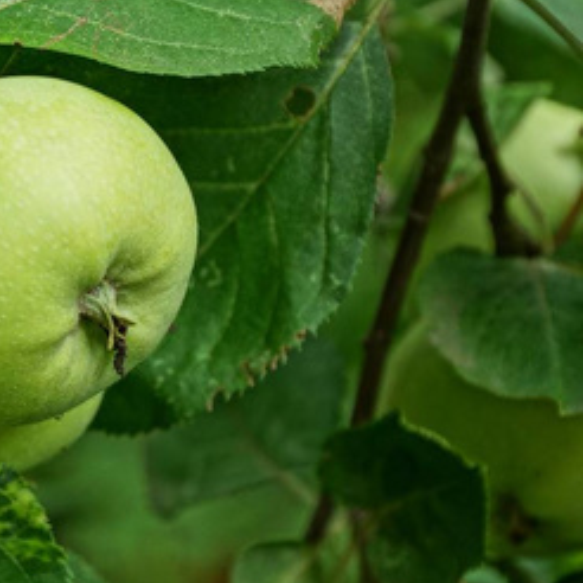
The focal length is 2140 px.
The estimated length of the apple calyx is 2 cm.
